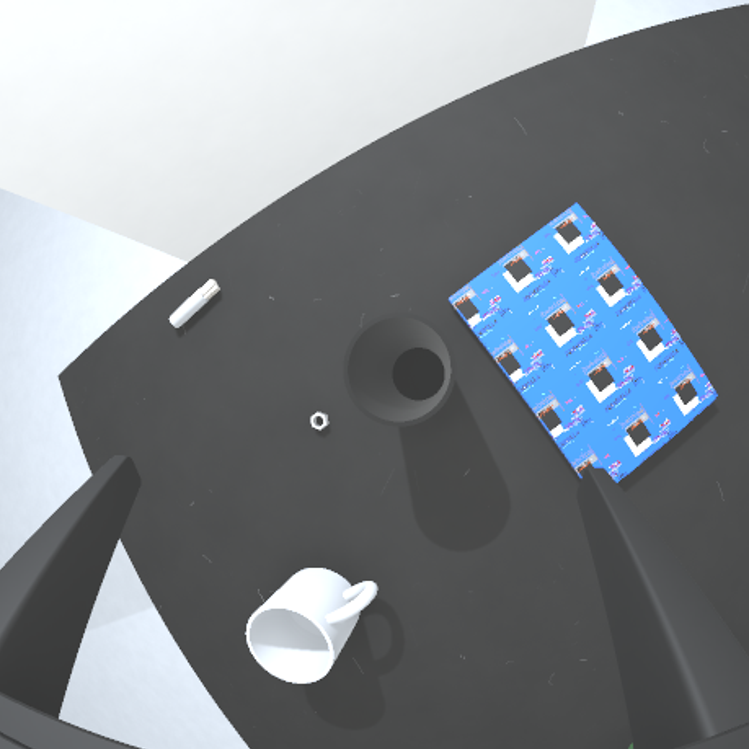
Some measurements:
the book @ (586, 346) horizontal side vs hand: Right.
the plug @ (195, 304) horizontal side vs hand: Left.
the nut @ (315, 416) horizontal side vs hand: Left.
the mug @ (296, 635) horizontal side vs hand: Left.
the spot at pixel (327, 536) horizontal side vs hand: Left.
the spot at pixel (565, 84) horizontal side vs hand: Right.
